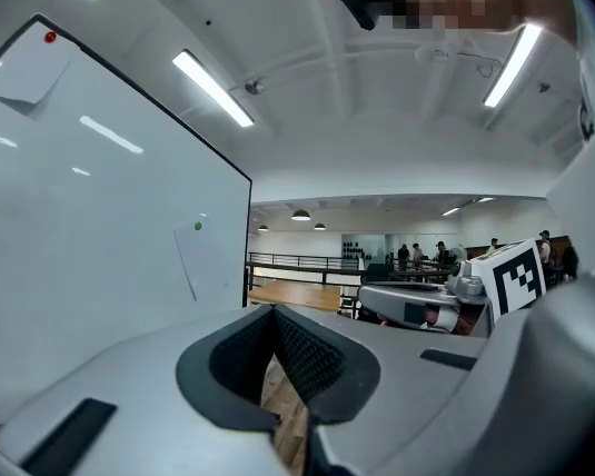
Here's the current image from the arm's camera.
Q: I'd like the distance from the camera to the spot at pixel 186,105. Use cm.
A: around 176.8 centimeters
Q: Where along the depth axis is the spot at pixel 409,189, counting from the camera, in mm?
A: around 2359 millimeters
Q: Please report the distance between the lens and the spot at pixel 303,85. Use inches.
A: around 73.7 inches
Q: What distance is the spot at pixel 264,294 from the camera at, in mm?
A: around 1828 millimeters
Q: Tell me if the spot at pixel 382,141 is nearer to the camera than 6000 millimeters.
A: yes
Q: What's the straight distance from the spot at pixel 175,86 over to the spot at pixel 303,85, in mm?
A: around 1845 millimeters
